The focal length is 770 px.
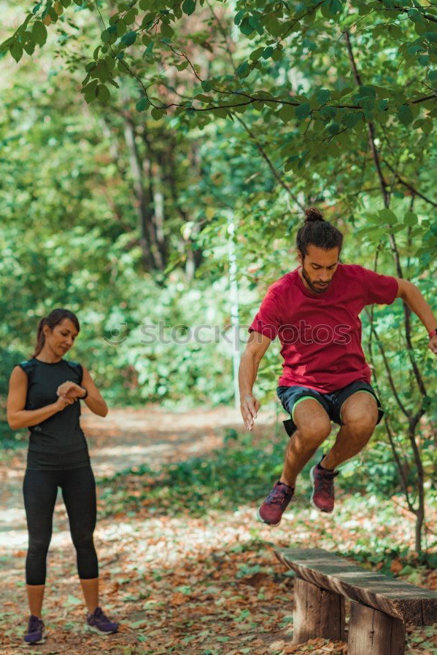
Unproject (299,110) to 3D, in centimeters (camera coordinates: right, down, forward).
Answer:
(40, -108, 382)

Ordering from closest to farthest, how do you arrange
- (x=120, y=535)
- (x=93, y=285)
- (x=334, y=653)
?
(x=334, y=653) → (x=120, y=535) → (x=93, y=285)

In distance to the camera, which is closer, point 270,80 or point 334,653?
point 334,653

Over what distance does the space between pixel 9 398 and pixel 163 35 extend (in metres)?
2.45

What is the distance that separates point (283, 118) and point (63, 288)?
46.8ft

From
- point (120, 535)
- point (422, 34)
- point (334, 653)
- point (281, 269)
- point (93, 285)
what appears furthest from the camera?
point (93, 285)

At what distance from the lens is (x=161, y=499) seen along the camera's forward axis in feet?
31.5

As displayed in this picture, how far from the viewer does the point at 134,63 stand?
6.02 m

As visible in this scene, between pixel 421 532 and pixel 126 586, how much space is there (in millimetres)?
2555

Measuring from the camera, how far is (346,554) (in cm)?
668

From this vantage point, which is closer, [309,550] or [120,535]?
[309,550]

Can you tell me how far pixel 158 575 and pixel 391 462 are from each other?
7.72 feet

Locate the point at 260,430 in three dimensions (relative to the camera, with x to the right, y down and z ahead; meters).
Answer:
(0.76, 1.87, 13.88)

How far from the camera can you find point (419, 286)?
5730 millimetres

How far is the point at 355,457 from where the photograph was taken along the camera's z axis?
6679mm

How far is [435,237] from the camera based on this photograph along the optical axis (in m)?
4.34

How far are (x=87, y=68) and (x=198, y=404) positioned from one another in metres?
15.0

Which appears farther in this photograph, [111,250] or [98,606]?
[111,250]

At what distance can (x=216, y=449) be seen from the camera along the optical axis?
506 inches

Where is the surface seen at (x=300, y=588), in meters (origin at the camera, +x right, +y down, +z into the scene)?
(0.53, 1.68, 4.94)

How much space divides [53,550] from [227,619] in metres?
2.75

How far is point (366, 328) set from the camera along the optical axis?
19.9 ft

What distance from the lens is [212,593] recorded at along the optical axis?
20.7 ft
